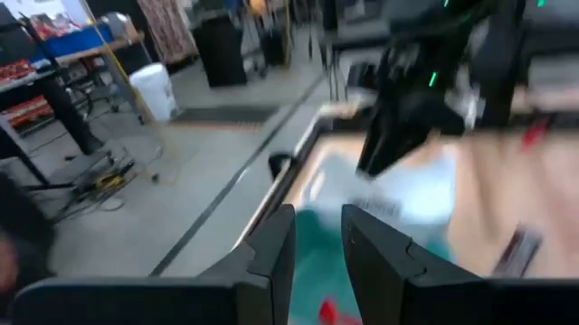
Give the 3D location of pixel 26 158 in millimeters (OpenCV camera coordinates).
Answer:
(-2322, -60, 2538)

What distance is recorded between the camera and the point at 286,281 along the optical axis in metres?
0.081

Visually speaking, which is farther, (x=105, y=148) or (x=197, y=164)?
(x=105, y=148)

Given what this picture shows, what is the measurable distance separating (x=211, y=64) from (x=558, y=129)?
13.698ft

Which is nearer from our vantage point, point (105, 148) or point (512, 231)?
point (512, 231)

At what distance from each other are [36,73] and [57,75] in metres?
0.157

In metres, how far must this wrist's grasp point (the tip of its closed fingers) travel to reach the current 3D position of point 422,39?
0.288

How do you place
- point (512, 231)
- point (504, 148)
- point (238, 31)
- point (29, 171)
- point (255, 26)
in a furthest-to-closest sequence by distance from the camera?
point (255, 26) > point (238, 31) > point (29, 171) > point (504, 148) > point (512, 231)

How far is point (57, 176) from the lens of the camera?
2841 millimetres

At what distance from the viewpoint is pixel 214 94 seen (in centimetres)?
426.1

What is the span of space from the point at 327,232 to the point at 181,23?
6.458 meters

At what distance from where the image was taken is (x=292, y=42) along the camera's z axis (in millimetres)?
4704

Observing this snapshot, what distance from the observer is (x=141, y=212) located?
7.150ft

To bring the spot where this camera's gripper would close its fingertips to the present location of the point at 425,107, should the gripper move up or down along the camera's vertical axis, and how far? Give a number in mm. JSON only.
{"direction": "up", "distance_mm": 74}

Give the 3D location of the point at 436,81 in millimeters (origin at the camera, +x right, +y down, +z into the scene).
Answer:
(159, -92, 320)

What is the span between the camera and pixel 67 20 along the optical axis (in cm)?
324.2

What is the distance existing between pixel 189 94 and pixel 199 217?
3112 millimetres

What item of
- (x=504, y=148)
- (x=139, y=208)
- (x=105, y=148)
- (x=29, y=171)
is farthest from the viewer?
(x=105, y=148)

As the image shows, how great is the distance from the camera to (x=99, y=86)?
4.035 metres

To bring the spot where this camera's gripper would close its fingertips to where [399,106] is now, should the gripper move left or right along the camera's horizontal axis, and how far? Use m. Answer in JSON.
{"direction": "right", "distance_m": 0.105}

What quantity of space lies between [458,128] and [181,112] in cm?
407.9

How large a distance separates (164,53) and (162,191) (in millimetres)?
4134

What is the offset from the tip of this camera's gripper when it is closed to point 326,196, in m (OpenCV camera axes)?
(0.047, 0.033, 0.380)

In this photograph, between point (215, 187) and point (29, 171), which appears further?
point (29, 171)

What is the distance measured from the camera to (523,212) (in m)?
0.403

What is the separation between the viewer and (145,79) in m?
3.599

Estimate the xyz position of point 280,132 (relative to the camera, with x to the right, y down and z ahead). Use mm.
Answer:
(-105, -314, 2788)
